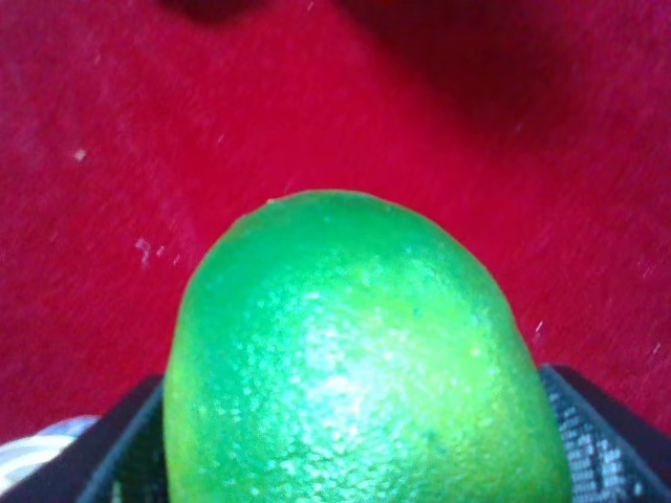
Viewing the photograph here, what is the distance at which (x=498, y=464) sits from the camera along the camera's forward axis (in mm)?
83

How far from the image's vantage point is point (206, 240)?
223 mm

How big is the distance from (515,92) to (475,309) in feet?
0.53

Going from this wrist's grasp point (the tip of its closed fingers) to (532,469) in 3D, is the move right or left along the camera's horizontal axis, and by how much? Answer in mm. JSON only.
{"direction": "right", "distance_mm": 23}

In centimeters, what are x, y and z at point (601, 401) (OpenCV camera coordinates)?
(4.6, 2.6, 11.3)

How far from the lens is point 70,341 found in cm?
21.8

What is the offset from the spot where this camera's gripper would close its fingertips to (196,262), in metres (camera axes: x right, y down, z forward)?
(-0.052, -0.027, 0.102)

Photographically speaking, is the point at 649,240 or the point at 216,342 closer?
the point at 216,342

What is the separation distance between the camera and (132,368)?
0.22m

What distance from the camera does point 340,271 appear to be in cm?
8.9

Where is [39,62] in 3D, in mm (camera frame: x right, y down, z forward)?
(-103, -66, 223)

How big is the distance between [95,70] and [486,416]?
7.63 inches

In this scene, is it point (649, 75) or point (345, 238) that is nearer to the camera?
point (345, 238)

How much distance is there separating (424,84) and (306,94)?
0.139 ft

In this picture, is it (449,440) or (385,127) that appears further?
(385,127)

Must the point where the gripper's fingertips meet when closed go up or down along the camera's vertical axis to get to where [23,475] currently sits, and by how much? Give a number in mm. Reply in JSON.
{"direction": "down", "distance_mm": 31}

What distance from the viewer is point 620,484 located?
3.99 inches

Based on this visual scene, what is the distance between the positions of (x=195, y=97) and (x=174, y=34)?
0.02 meters

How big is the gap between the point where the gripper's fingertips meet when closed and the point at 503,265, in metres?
0.12

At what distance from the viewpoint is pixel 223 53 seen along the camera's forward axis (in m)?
0.23

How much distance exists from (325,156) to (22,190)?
0.10 meters

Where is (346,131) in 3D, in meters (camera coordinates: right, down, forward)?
(0.003, -0.043, 0.228)

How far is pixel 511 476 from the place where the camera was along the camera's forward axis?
3.29 inches

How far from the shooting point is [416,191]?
0.23m

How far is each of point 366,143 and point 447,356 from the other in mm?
152
